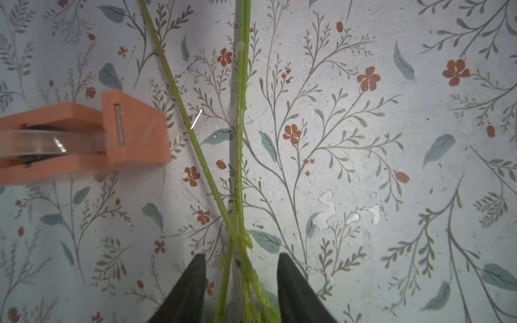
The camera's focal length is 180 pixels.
Next target the orange dispenser seen at column 130, row 125: what gripper-frame move gets the fingertips there?
80 mm left, 51 mm up, 60 mm forward
